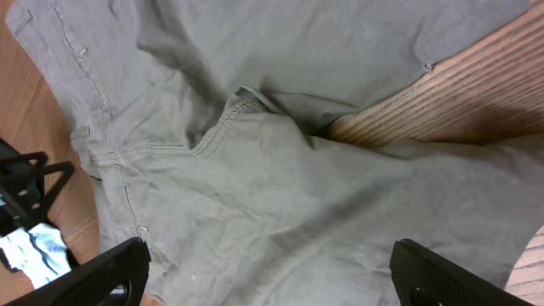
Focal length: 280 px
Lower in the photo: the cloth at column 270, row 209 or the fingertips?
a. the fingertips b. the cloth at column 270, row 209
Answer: a.
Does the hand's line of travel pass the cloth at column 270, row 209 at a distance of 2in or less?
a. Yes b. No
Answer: b.
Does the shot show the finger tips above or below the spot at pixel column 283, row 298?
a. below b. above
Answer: b.
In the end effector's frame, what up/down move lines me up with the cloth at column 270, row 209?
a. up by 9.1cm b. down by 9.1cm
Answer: b.
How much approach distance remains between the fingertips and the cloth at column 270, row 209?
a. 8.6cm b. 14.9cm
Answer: b.
